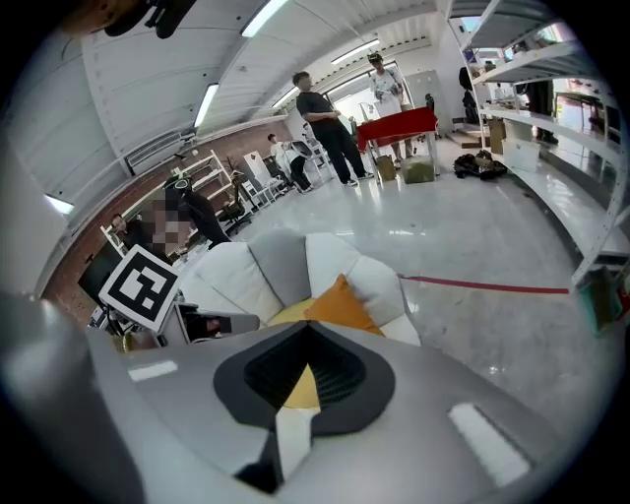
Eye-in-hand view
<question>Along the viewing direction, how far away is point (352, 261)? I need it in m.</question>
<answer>roughly 0.5 m</answer>
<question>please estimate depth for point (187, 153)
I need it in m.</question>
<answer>roughly 2.7 m</answer>
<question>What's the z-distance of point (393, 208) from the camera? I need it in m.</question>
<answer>roughly 1.2 m</answer>
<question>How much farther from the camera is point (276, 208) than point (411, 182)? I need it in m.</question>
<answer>roughly 1.8 m</answer>
